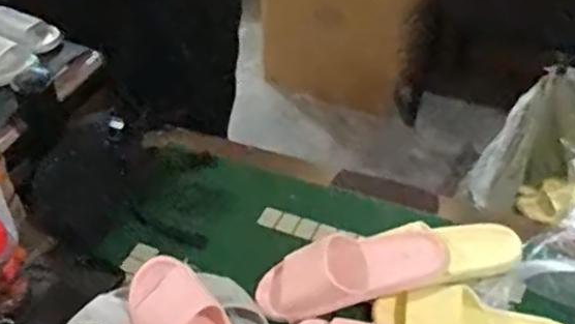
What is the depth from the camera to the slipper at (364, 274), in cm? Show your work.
Edge pixels: (255, 300), (444, 245)
Actual size across the line of sight ~ 26.8 cm
Size in pixels = sqrt((444 - 255)**2 + (300 - 245)**2) = 197 px
Focal length ~ 710 px
Depth = focal length * actual size / size in pixels = 710 * 26.8 / 197 = 96.6 cm
